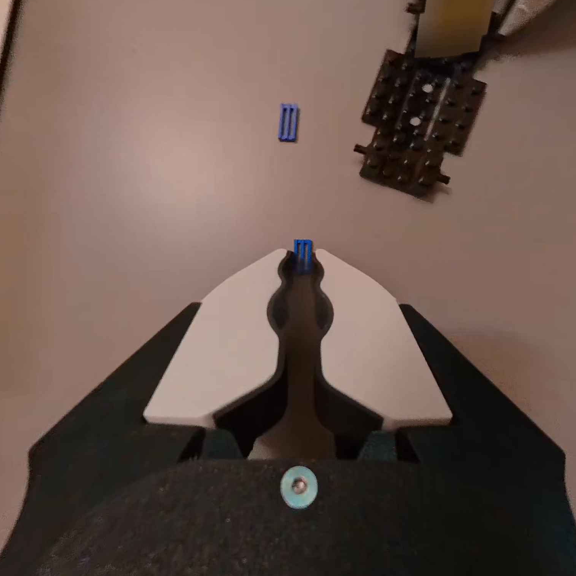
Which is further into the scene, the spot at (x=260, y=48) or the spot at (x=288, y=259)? The spot at (x=260, y=48).
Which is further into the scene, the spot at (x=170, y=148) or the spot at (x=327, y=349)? The spot at (x=170, y=148).
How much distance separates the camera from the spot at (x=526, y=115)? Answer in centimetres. 13.2 cm.
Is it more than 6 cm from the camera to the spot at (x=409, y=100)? Yep.
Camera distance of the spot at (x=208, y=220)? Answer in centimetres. 14.9 cm.
